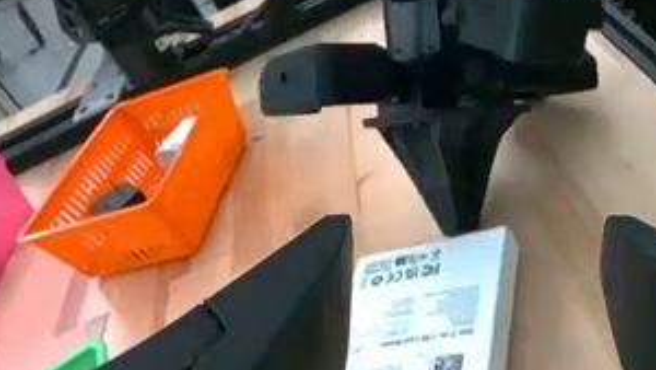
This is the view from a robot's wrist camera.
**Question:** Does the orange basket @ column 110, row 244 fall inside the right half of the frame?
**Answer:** no

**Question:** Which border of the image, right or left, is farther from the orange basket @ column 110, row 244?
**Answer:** right

